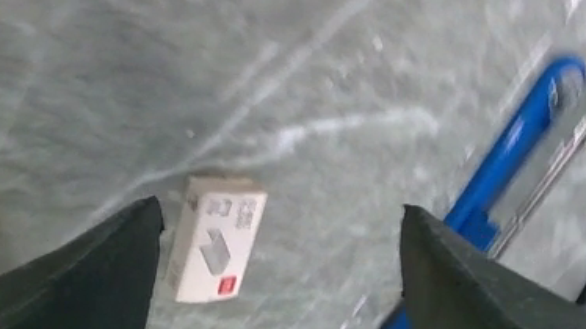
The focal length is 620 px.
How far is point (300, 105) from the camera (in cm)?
27.5
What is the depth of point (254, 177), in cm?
27.8
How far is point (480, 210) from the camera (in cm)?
35.4
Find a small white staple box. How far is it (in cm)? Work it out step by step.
Position in the image: (223, 207)
Opposite edges: (198, 301), (230, 177)
Apparent size = √((230 − 198)² + (301 − 177)²) = 128 px
True size ≈ 5.6 cm
Depth = focal length × true size ÷ apparent size = 620 × 5.6 ÷ 128 = 27.1 cm
